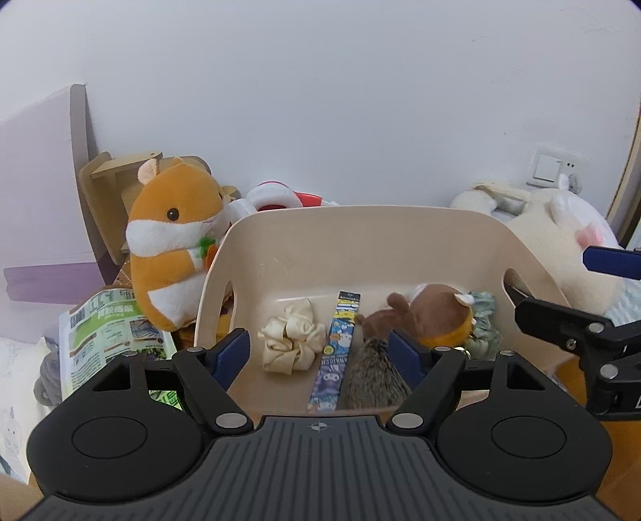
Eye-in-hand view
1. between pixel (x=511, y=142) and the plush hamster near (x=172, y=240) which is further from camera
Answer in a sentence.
Comparing pixel (x=511, y=142) with the plush hamster near (x=172, y=240), the object at greater depth is pixel (x=511, y=142).
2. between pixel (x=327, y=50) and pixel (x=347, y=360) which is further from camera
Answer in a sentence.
Comparing pixel (x=327, y=50) with pixel (x=347, y=360), the object at greater depth is pixel (x=327, y=50).
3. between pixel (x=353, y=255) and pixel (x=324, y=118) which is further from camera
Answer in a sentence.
Comparing pixel (x=353, y=255) with pixel (x=324, y=118), the object at greater depth is pixel (x=324, y=118).
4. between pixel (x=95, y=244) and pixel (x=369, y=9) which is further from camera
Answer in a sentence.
Comparing pixel (x=95, y=244) with pixel (x=369, y=9), the object at greater depth is pixel (x=95, y=244).
